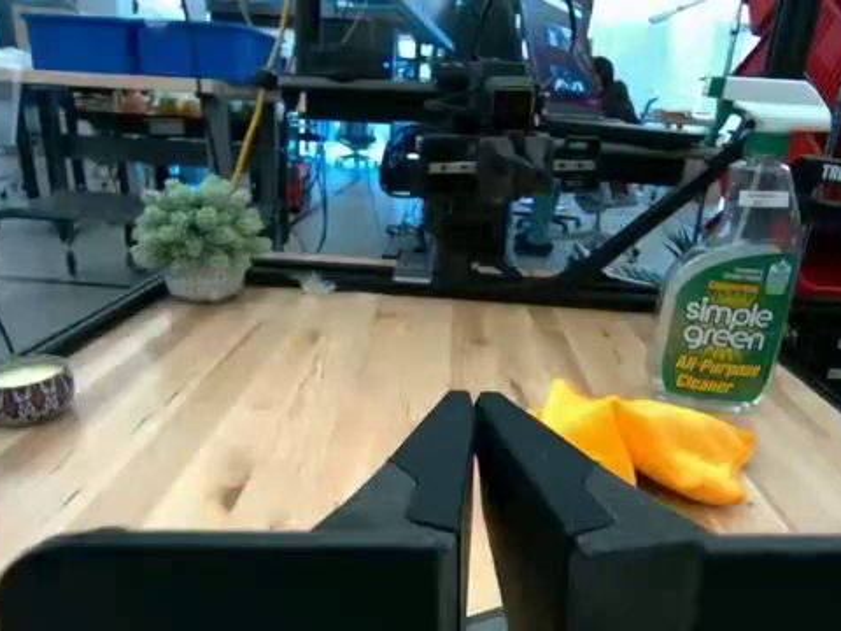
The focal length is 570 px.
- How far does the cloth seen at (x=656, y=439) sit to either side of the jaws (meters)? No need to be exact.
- That's 0.14 meters right.
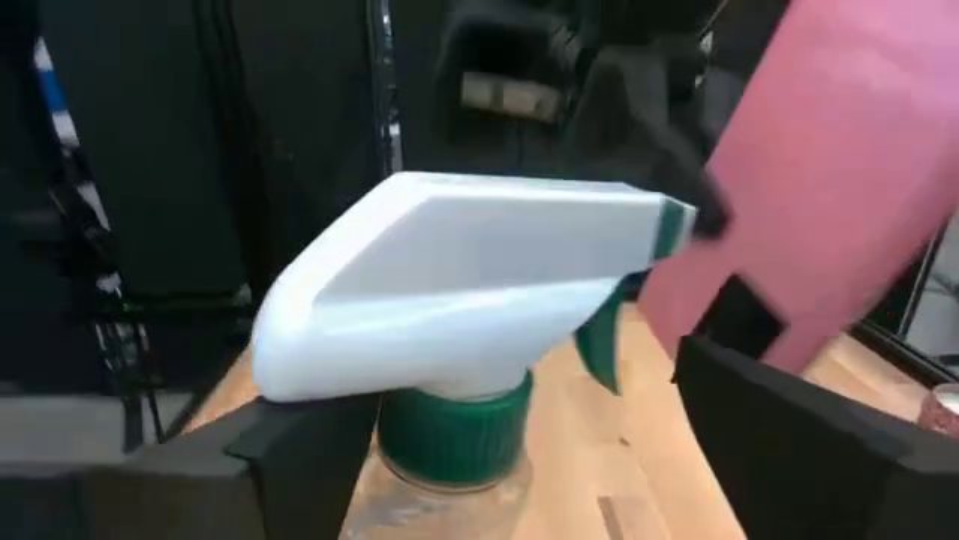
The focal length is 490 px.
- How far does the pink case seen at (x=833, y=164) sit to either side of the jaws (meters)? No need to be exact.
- That's 0.08 meters right.
